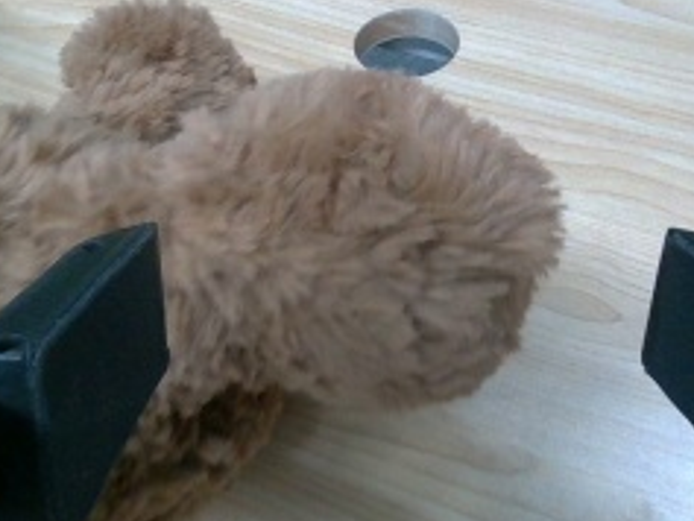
i need the depth for point (551, 42)
11.4 inches.
How far back from the lens is point (569, 60)?
11.2 inches.
Camera distance of point (420, 215)?
5.7 inches.
Distance of point (39, 65) from the lens?
12.6 inches.
Guess how far point (4, 381) is from the lens.
2.5 inches.
